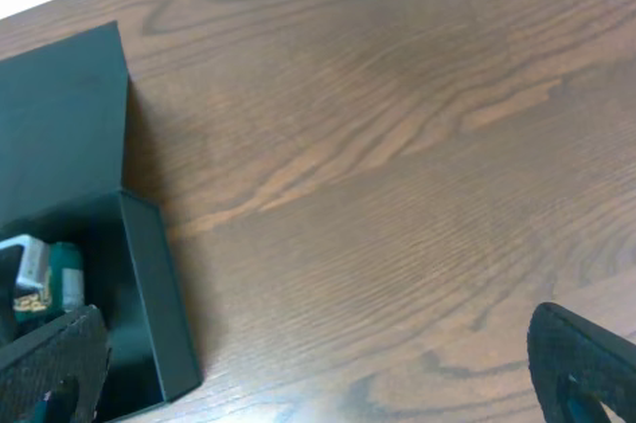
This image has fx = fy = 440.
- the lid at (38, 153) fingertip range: 17.0 inches
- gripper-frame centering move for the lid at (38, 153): left: 10.7 inches and down: 3.3 inches
